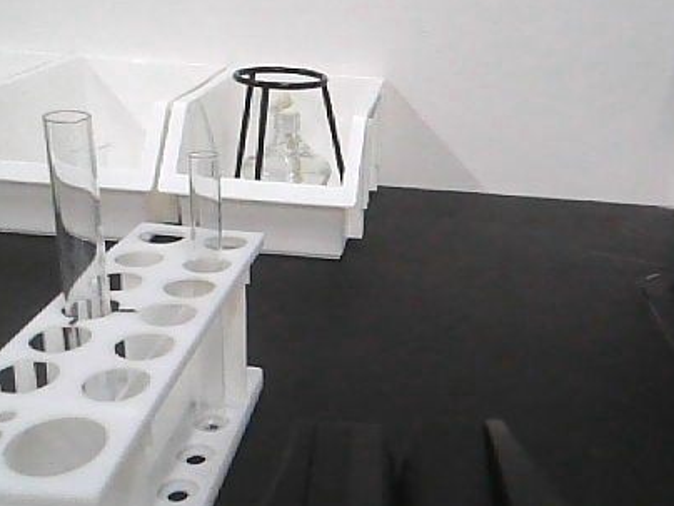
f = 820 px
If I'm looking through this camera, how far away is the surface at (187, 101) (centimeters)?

68.4 centimeters

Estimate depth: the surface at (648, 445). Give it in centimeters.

44.7 centimeters

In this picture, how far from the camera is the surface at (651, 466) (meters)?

0.427 meters

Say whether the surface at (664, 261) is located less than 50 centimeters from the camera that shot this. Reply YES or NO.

NO

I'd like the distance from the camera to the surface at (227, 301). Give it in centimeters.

42.0 centimeters

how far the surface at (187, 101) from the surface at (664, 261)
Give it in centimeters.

42.3 centimeters

